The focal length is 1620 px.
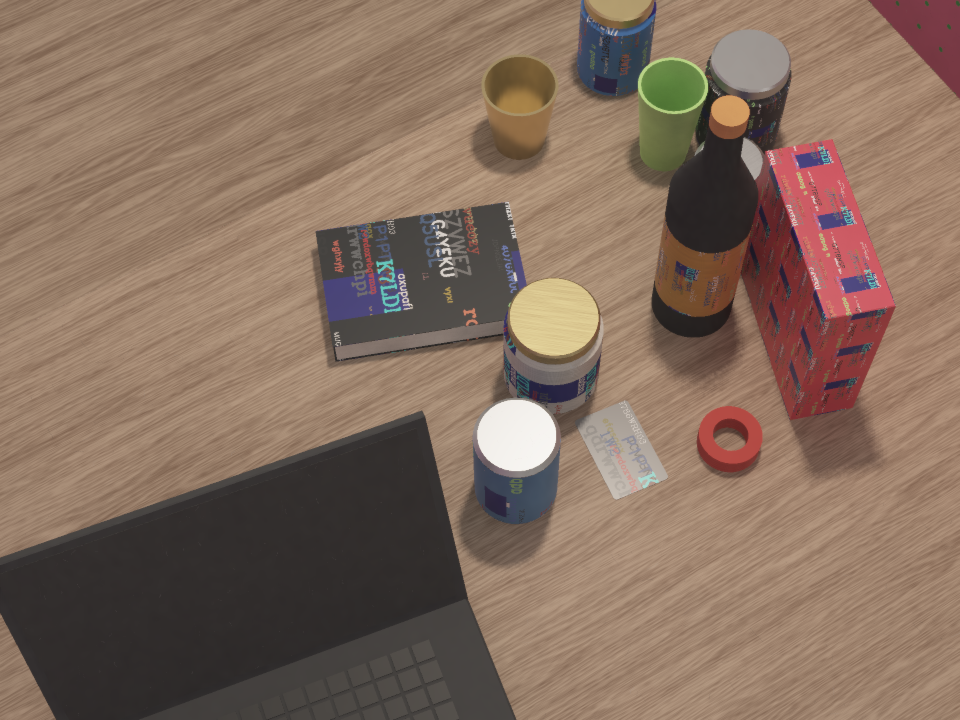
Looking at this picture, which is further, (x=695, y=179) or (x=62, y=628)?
(x=695, y=179)

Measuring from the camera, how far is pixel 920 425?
147.9cm

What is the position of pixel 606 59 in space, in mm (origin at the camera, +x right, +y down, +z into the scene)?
(125, -296, 1601)

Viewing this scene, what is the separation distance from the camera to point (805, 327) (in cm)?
137.7

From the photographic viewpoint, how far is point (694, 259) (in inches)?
55.35

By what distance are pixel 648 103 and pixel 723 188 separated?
0.703 ft

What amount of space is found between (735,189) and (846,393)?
0.780 feet

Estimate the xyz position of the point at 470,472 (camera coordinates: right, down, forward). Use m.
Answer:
(-0.009, 0.101, 1.463)

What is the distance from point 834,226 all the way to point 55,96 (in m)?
1.82

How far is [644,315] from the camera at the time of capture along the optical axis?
5.042 feet

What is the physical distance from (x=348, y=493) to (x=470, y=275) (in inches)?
12.77

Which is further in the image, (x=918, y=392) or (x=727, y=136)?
(x=918, y=392)

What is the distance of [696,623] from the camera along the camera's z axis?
139.4 cm

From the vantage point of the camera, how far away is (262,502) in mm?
1252

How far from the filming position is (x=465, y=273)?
152.7 centimetres

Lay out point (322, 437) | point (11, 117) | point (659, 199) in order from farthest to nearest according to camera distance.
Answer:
point (11, 117)
point (659, 199)
point (322, 437)

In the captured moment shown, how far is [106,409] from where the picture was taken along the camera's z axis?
4.913 feet

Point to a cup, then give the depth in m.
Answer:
(519, 95), 1.616 m
